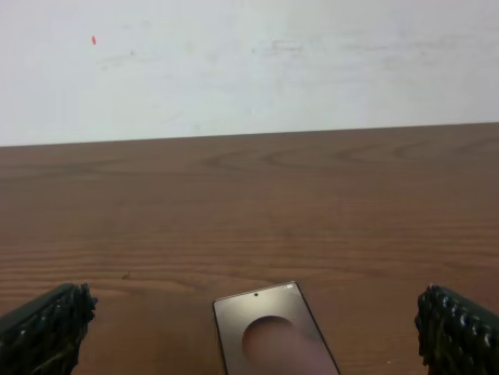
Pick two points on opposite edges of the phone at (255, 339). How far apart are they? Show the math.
True span ≈ 7.7 cm
Edge pixels: (220, 347), (317, 327)
Span in pixels = √((317 - 220)² + (347 - 327)²) = 99 px
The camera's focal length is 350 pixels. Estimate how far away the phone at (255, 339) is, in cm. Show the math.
Depth = focal length × true span / span in pixels = 350 × 7.7 / 99 = 27.2 cm
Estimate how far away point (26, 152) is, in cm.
57.3
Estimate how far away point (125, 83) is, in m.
0.56
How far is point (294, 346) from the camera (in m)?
0.26
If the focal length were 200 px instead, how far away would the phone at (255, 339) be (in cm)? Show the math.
Depth = focal length × true span / span in pixels = 200 × 7.7 / 99 = 15.6 cm
